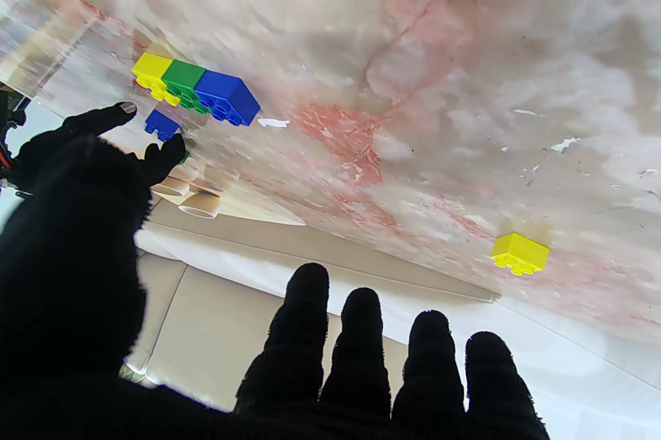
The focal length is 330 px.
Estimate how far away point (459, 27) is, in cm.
12.5
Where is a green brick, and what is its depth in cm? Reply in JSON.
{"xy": [183, 74], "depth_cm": 23.9}
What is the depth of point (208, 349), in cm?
61.5
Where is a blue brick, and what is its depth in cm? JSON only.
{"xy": [221, 89], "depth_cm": 22.6}
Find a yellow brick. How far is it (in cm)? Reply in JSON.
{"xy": [520, 254], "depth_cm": 26.5}
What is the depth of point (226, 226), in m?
0.714
